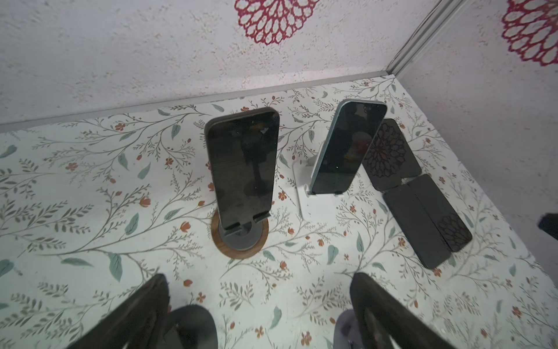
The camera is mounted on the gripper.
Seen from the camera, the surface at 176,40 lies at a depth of 338 millimeters.
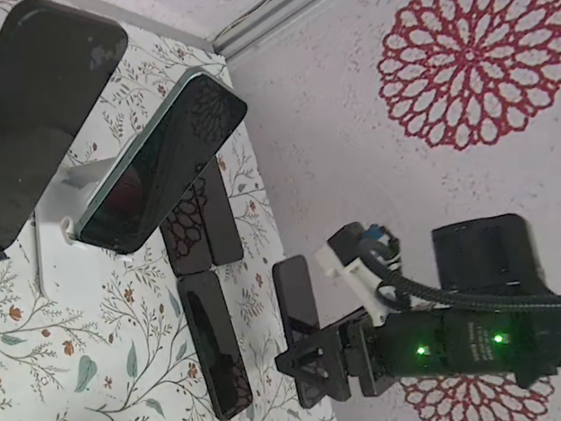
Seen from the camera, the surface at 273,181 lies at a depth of 907 millimeters.
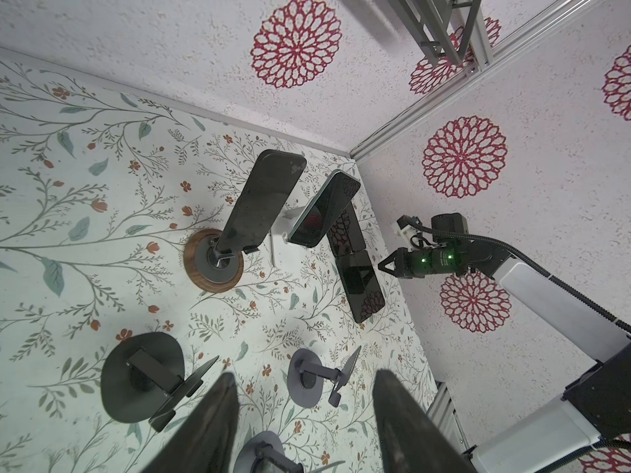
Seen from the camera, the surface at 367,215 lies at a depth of 825 millimeters.
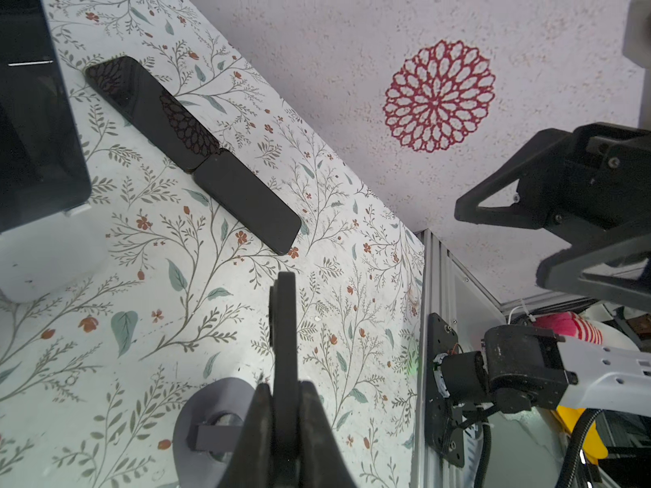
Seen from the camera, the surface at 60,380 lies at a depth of 169 millimeters.
